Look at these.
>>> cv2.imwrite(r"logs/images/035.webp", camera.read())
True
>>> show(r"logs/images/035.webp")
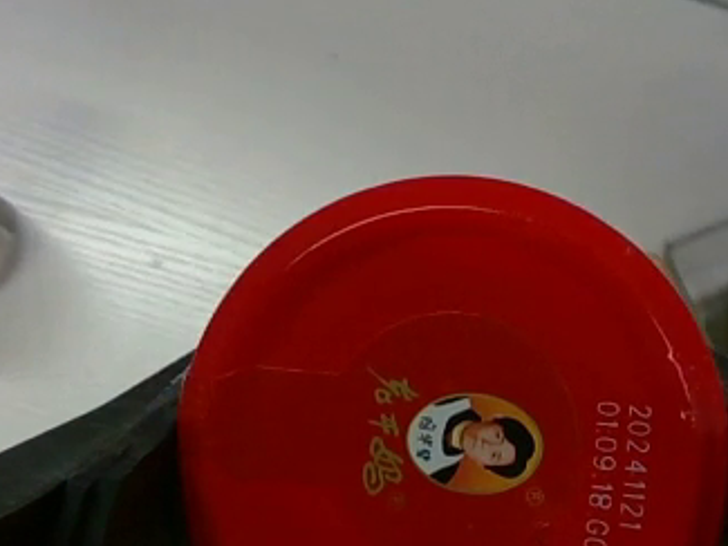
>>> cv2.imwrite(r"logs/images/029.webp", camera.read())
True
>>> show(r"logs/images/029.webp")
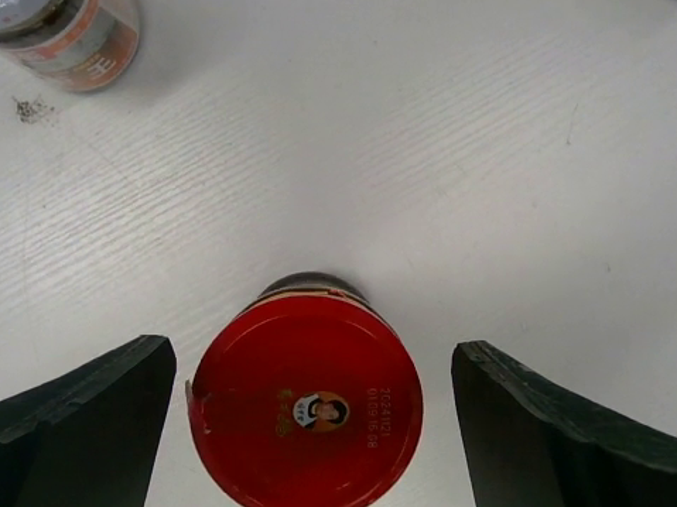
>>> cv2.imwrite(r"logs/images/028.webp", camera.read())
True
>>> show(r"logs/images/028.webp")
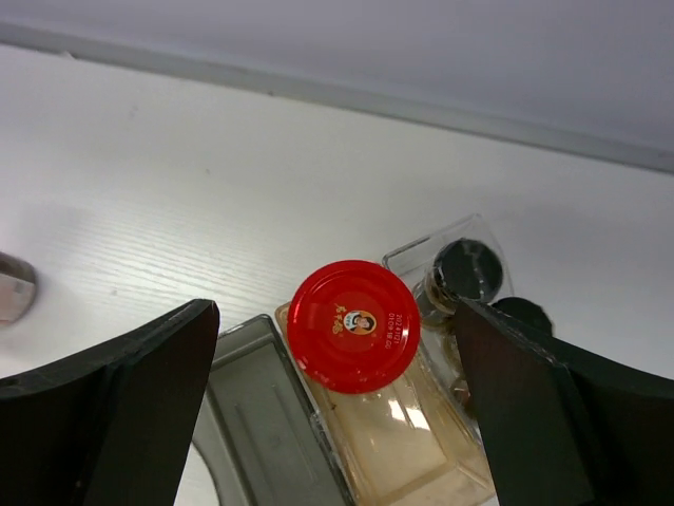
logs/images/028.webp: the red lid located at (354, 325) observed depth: 0.201 metres.
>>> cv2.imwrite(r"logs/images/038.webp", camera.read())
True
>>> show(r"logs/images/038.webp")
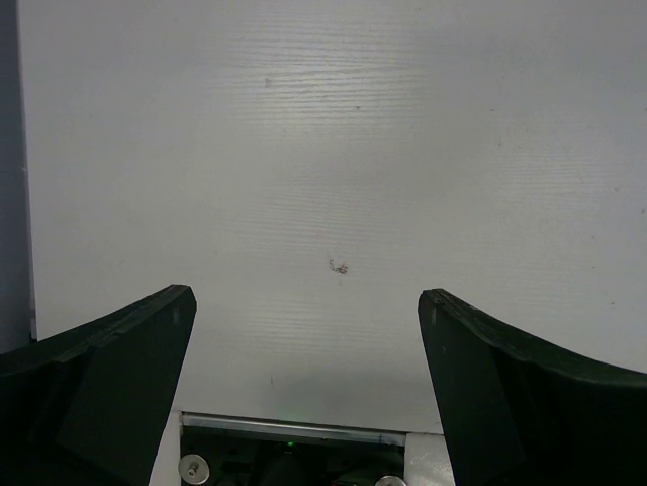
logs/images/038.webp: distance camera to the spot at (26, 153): 0.347 metres.
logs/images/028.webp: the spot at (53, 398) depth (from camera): 0.066 metres.
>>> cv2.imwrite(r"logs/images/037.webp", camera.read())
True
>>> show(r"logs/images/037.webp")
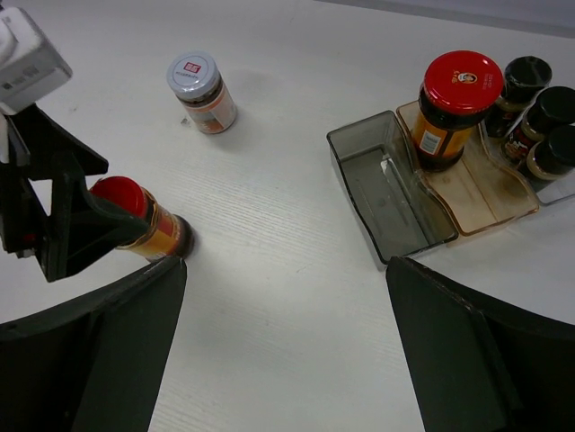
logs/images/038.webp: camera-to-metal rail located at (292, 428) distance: 0.345 metres.
